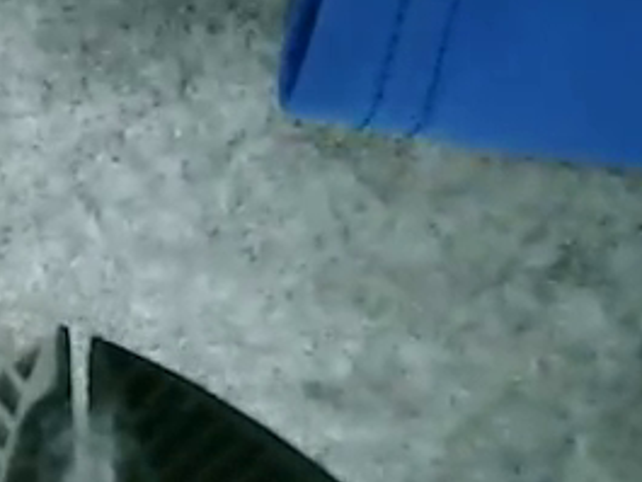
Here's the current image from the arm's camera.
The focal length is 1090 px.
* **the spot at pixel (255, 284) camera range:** 17.1 cm
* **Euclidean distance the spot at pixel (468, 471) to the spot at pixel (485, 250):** 4.1 cm
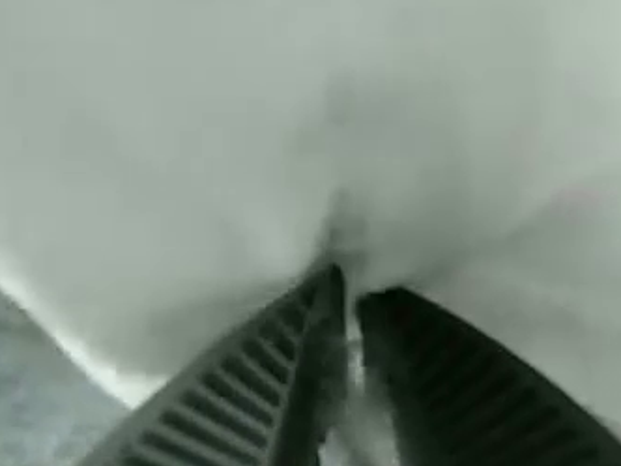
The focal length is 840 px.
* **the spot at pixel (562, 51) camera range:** 13.9 cm
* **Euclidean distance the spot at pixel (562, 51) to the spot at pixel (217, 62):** 5.8 cm
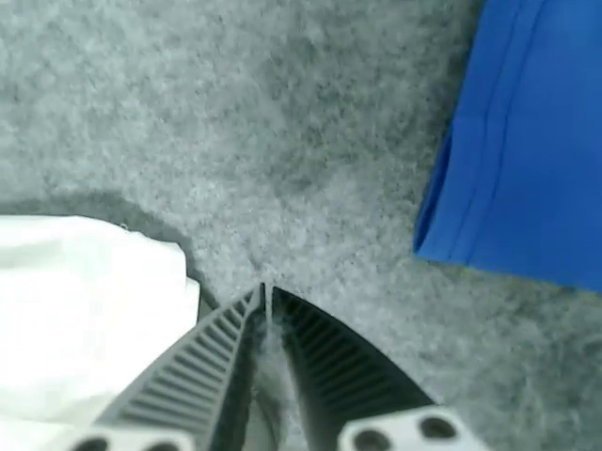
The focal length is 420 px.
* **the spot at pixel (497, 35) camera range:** 14.1 cm
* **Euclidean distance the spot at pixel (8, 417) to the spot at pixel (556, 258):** 20.3 cm
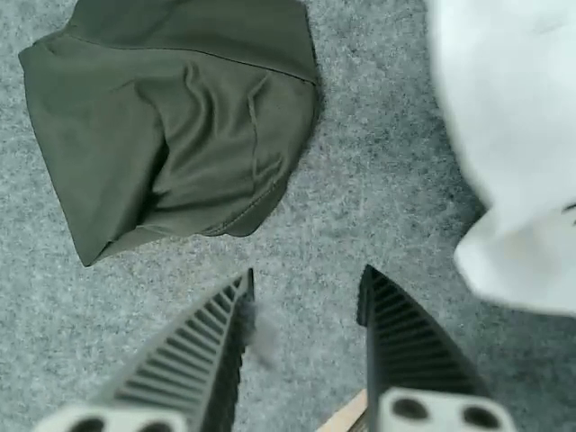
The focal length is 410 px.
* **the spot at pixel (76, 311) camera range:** 27.9 cm
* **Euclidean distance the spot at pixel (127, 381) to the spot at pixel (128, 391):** 0.3 cm
